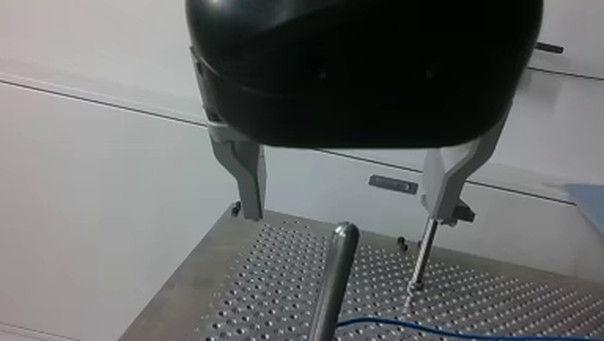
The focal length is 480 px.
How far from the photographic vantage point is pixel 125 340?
34.6cm

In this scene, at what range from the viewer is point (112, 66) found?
137.8cm

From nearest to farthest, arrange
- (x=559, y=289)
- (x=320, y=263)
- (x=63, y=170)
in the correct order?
(x=320, y=263), (x=559, y=289), (x=63, y=170)

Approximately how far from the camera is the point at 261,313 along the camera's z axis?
1.380ft

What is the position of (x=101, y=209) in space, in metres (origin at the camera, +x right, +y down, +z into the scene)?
(-0.501, 0.099, 1.207)

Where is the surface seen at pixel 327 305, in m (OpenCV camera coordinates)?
(0.011, 0.059, 0.206)

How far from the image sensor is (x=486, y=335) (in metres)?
0.461

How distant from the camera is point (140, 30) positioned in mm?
1344

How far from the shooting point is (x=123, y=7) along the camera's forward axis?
1.335m

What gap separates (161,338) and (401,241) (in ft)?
1.315

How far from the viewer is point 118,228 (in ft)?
3.990

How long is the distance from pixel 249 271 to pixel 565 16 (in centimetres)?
116.6

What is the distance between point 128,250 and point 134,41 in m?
0.577

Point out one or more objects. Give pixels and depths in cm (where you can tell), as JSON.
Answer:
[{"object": "blue cable", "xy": [483, 340]}, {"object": "thinner post", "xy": [422, 253], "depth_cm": 53.3}, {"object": "upright steel post", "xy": [329, 291], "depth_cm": 20.4}]

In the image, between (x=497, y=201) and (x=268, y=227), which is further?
(x=497, y=201)

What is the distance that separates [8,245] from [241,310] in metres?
1.101

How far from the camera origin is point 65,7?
4.431 ft

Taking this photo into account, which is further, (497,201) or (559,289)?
(497,201)
